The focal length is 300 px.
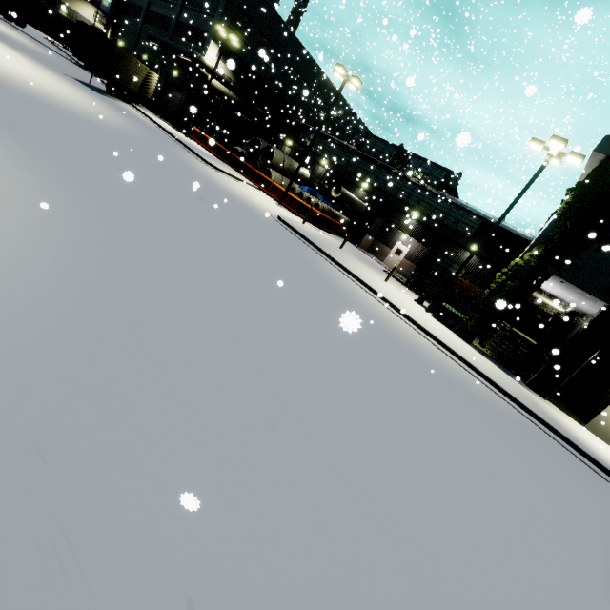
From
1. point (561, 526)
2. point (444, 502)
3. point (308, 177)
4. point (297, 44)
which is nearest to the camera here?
point (444, 502)

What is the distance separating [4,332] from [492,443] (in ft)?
30.0

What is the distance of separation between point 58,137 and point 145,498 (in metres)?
11.2

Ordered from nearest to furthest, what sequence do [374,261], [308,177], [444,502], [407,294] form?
[444,502]
[407,294]
[374,261]
[308,177]

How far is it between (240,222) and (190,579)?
1194 centimetres

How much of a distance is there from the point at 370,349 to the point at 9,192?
26.5 feet

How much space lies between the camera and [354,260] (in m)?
19.7

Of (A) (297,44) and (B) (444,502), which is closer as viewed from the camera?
(B) (444,502)

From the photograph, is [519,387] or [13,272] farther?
[519,387]

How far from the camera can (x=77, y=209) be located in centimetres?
601

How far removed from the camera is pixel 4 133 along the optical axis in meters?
7.21

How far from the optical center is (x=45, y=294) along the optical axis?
3.70 m

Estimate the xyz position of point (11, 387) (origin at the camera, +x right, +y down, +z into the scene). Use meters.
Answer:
(-2.53, 0.71, 2.63)

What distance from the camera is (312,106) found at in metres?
41.7

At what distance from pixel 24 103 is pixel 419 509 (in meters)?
15.9

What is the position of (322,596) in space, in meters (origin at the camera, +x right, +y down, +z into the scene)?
(0.15, 2.46, 2.57)

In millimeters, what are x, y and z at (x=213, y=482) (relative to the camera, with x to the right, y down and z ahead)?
(-868, 1677, 2877)

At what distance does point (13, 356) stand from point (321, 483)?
340 centimetres

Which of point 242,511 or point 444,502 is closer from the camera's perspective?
point 242,511

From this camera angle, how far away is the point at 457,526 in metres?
4.21

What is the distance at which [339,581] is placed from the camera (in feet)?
9.01

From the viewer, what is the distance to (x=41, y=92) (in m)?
13.1

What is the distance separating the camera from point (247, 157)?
2973cm
